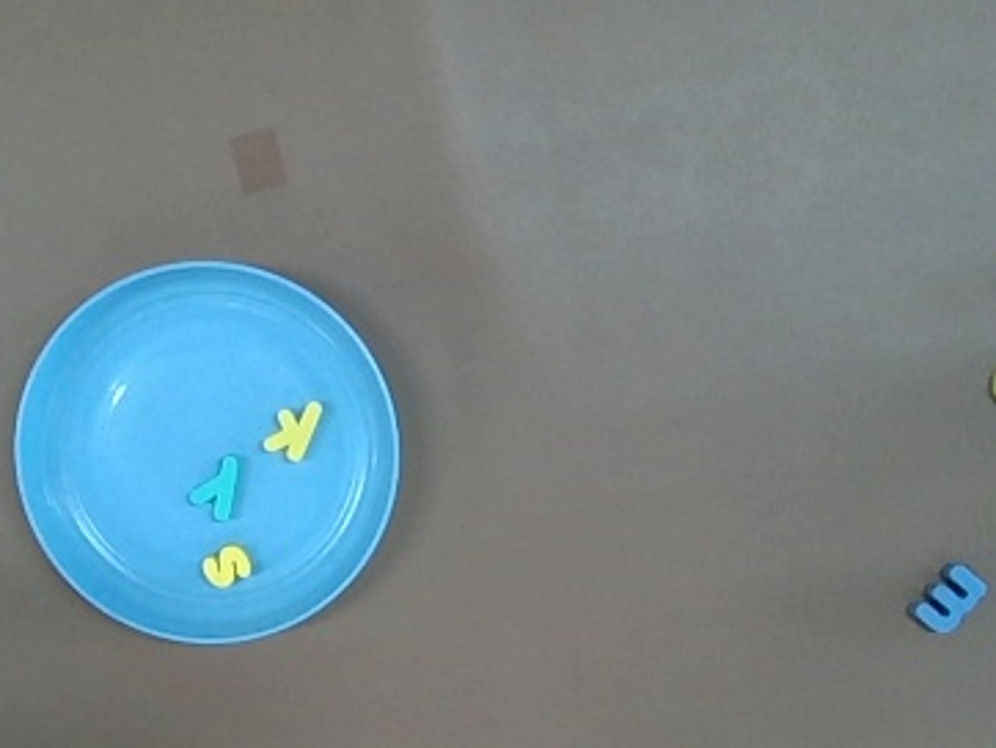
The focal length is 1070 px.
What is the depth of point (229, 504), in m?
0.568
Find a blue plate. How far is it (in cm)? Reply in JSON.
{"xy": [171, 372], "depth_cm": 56.2}
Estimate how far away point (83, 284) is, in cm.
56.0
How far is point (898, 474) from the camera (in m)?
0.573
